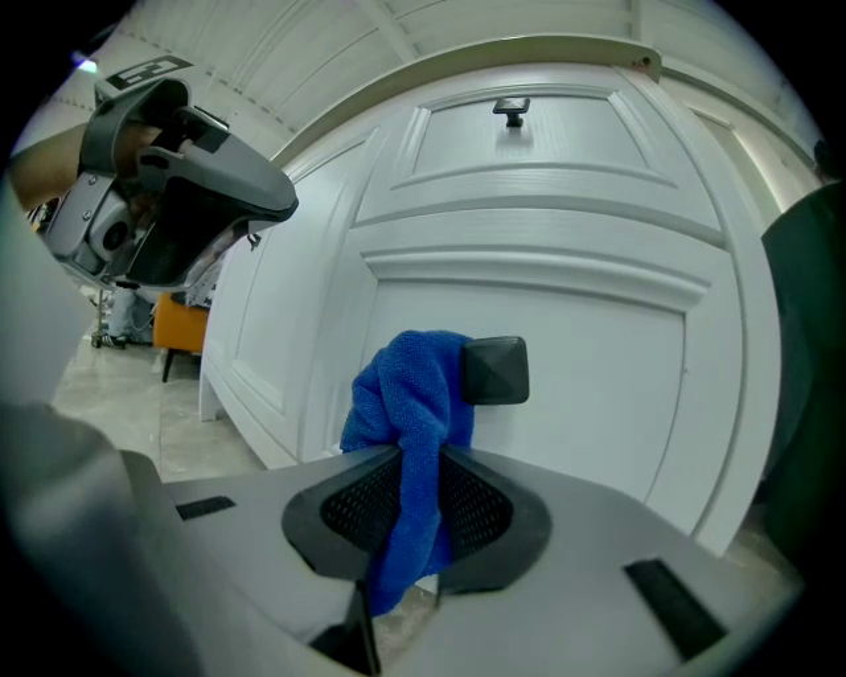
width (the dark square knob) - 1.2 inches
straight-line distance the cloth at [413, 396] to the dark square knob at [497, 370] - 1.7 inches
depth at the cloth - 3.9 inches
